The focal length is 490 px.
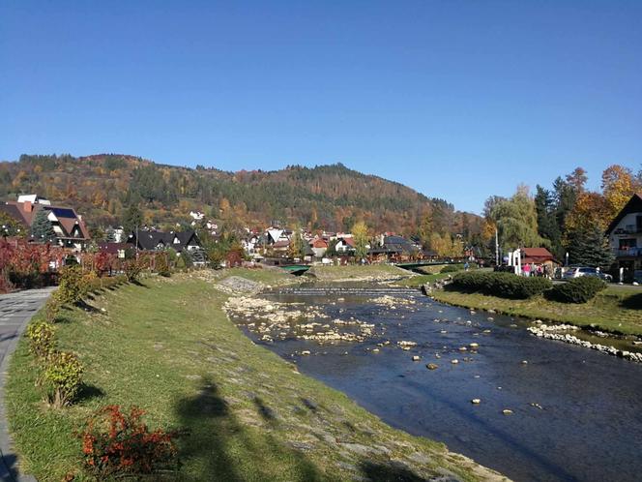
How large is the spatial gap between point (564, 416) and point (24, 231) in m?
73.5

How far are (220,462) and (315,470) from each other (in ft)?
6.07

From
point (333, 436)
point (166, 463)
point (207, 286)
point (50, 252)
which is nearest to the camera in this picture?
point (166, 463)

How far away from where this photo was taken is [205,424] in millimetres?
10969

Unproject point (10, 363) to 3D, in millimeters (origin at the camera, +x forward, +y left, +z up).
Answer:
(13016, 8227, -3237)

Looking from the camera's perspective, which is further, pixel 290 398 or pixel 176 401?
pixel 290 398

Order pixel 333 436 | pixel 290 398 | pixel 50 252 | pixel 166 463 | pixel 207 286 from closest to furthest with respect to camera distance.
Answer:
pixel 166 463, pixel 333 436, pixel 290 398, pixel 50 252, pixel 207 286

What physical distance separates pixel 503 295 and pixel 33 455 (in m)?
45.0

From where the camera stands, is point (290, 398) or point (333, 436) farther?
point (290, 398)

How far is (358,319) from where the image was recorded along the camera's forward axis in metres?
40.6

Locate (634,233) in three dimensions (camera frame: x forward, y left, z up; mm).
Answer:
(64750, -41308, 955)

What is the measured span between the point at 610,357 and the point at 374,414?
49.8ft

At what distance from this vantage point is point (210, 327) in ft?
94.8

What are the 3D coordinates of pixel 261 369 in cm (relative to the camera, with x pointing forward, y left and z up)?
(1962, 237, -511)

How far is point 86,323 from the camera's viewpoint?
2072cm

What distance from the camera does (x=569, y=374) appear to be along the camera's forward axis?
22.2 metres

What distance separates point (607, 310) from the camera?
34.9 m

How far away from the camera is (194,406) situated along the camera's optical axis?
1216cm

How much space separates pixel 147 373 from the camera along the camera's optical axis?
580 inches

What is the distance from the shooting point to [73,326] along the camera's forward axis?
757 inches

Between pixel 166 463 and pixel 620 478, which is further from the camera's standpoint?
pixel 620 478

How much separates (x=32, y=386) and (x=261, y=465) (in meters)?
5.82

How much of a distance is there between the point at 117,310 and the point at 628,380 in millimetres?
25723
